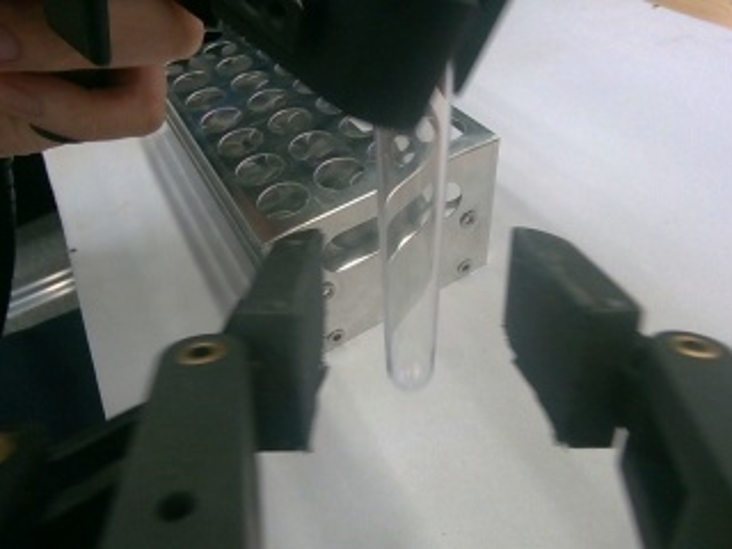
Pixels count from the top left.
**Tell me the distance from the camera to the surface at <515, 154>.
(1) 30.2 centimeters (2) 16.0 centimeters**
1

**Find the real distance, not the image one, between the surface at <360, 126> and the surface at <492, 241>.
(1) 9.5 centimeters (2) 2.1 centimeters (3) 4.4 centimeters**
1

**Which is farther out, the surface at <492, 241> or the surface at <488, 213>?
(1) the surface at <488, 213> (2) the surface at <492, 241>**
2

